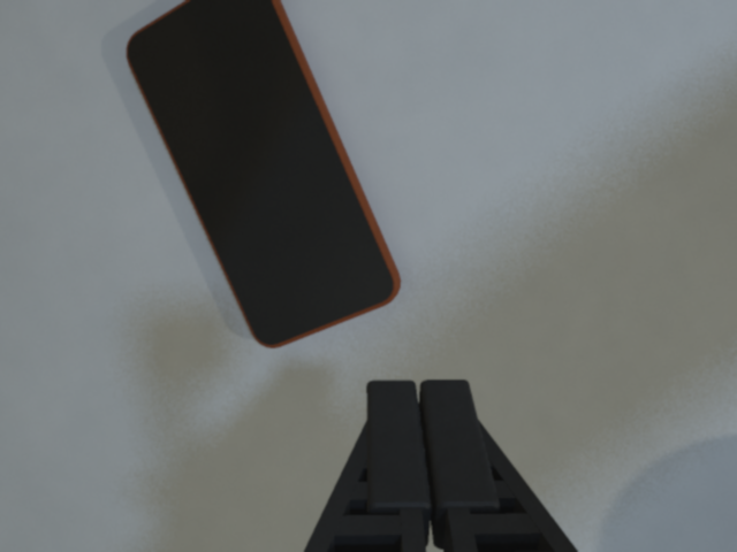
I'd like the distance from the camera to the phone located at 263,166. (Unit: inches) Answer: About 8.8 inches
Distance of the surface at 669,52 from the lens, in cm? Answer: About 19.2 centimeters
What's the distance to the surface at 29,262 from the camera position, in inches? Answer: About 10.5 inches
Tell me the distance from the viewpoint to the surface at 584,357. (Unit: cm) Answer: About 21.6 centimeters
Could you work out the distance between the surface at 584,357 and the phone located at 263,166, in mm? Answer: About 149 millimeters
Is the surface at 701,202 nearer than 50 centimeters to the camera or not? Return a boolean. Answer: True
